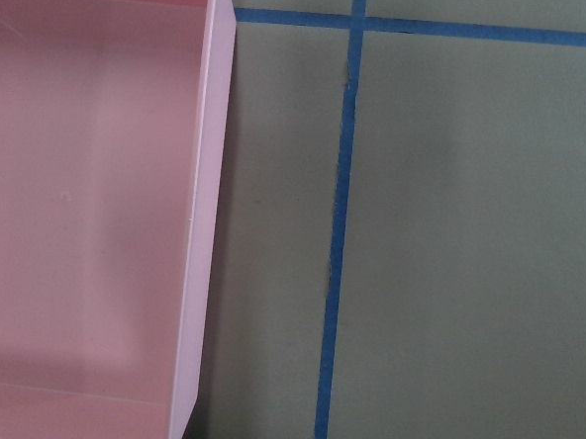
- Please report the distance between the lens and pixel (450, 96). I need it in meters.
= 0.341
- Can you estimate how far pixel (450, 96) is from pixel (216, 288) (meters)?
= 0.230
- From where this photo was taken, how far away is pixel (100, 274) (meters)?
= 0.357
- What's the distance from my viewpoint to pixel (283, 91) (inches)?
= 13.6
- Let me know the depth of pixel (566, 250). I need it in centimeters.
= 34.2
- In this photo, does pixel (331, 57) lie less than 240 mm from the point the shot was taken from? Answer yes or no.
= no
